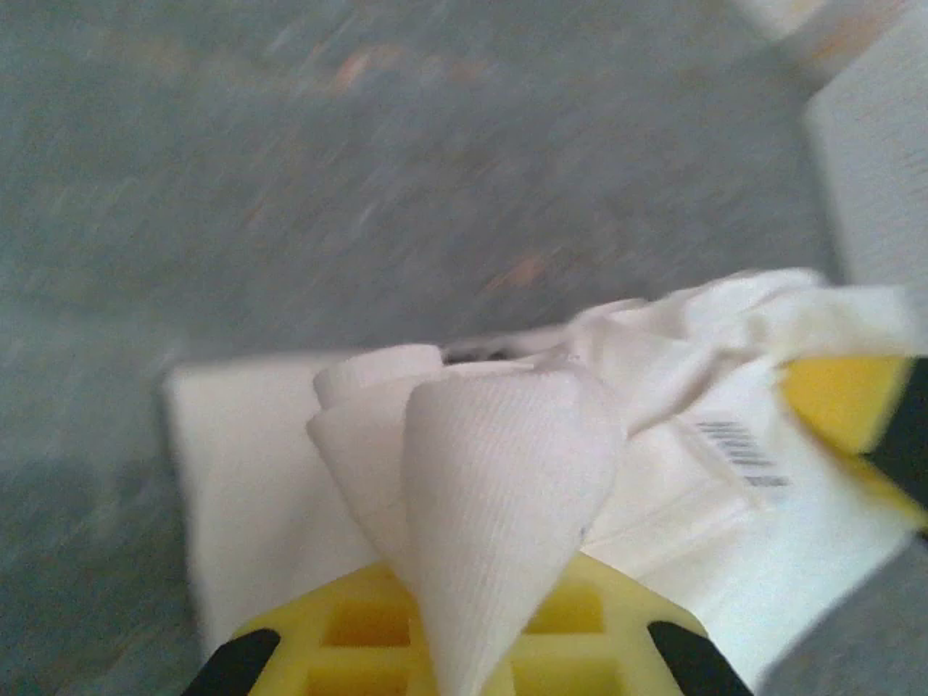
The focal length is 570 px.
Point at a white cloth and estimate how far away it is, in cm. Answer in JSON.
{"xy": [682, 537], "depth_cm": 13.9}
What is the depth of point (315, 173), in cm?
21.2
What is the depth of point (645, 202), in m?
0.34
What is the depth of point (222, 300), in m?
0.18
